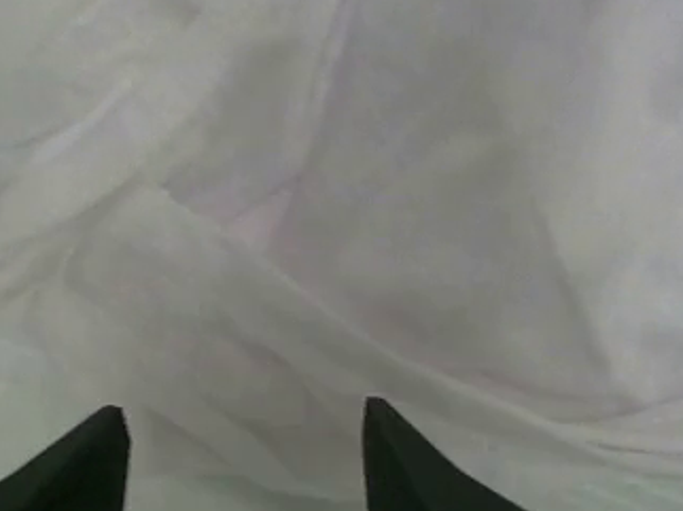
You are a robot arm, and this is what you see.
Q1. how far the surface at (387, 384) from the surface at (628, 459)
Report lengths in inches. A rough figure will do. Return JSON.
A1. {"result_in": 2}

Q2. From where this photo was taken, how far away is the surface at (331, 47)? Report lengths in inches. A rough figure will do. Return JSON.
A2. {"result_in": 7}

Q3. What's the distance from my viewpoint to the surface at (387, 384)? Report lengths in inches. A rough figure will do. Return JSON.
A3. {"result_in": 7}

